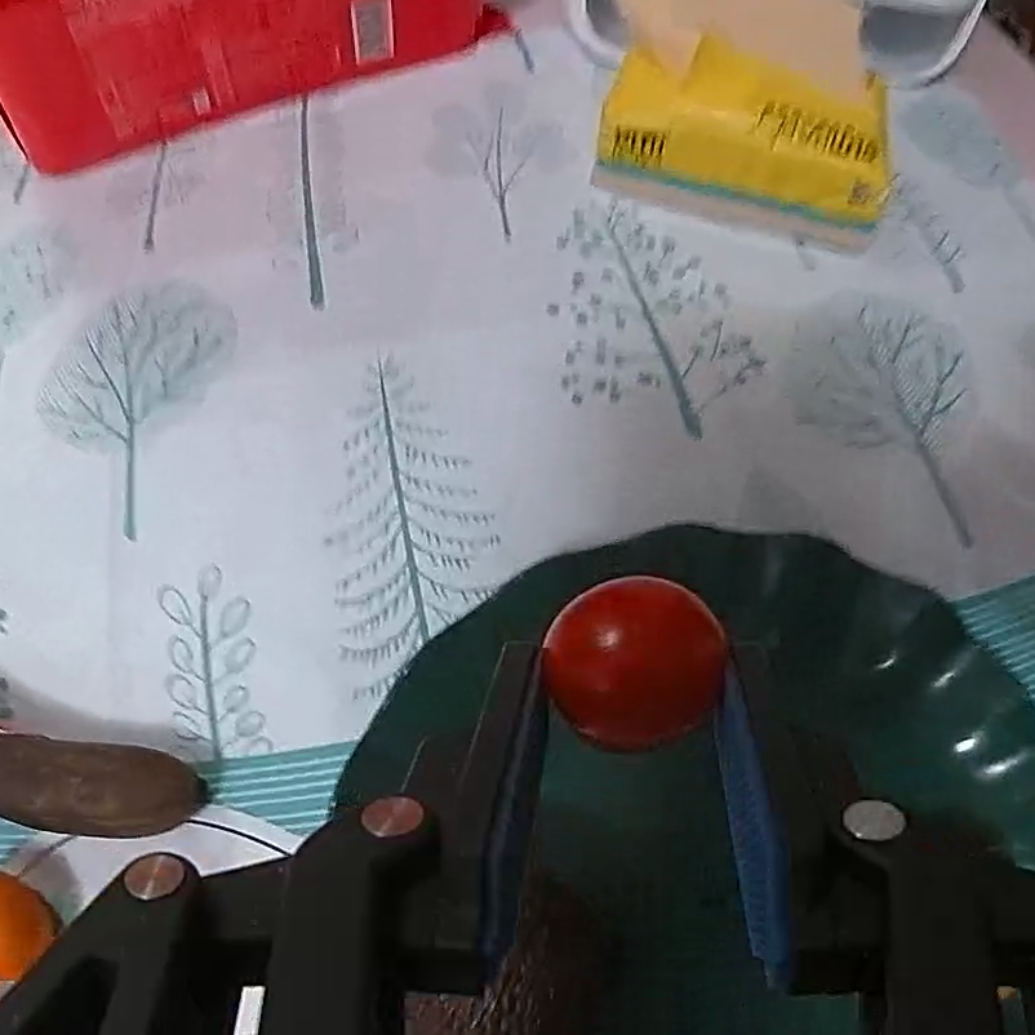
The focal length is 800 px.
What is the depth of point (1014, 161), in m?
0.416
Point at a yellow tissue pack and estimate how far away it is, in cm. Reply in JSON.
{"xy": [741, 140], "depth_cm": 31.8}
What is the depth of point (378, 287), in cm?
32.1
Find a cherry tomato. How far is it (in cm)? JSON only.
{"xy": [634, 657], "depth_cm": 10.7}
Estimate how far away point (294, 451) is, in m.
0.281
